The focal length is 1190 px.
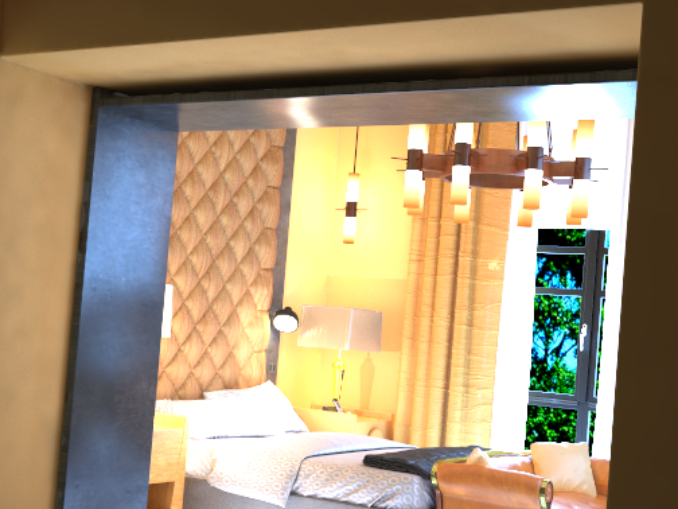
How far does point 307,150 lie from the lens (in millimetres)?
9025

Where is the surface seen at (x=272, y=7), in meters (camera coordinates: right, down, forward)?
(-0.23, -0.83, 4.01)

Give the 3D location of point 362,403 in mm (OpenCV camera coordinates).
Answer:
(175, 1132, 9092)

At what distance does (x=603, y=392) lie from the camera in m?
8.13

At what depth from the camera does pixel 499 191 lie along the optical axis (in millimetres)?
8556

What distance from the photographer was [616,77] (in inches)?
157

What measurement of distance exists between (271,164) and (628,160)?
7.94ft

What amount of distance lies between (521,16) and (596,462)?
428 centimetres

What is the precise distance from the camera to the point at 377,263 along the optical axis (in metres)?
9.15

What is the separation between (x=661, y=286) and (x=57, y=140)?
8.74ft

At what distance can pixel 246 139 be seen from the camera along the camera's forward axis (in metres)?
8.18

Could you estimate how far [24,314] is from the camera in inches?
188

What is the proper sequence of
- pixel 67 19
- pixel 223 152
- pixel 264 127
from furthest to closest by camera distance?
pixel 223 152 > pixel 264 127 > pixel 67 19

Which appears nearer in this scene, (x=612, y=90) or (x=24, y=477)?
(x=612, y=90)

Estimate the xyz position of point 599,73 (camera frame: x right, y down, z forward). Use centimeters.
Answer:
(85, -59, 402)

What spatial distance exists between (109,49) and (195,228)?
10.9 feet

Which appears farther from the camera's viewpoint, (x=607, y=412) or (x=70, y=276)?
(x=607, y=412)

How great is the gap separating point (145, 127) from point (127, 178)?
0.27 meters

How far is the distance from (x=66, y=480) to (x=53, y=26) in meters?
1.89

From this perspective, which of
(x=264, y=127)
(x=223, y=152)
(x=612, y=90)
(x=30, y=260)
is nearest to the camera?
(x=612, y=90)

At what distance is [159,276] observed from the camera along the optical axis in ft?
18.0

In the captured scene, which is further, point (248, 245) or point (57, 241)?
point (248, 245)

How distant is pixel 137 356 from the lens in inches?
211
